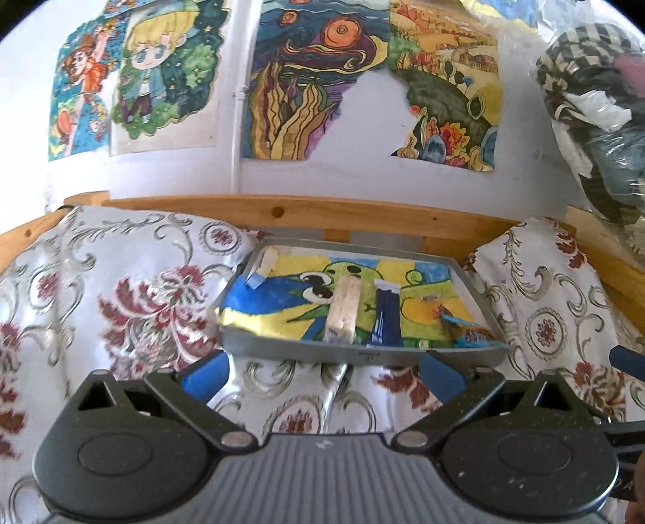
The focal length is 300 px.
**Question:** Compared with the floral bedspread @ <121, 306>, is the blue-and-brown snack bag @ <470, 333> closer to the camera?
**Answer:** No.

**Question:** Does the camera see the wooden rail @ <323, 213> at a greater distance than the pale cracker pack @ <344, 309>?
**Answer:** Yes.

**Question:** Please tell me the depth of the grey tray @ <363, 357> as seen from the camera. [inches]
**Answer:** ~12.6 in.

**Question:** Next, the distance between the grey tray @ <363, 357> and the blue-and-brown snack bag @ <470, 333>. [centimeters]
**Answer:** ~14.3 cm.

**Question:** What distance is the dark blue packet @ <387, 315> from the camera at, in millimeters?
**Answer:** ~396 mm.

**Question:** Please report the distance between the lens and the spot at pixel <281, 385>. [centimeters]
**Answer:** ~32.2 cm.

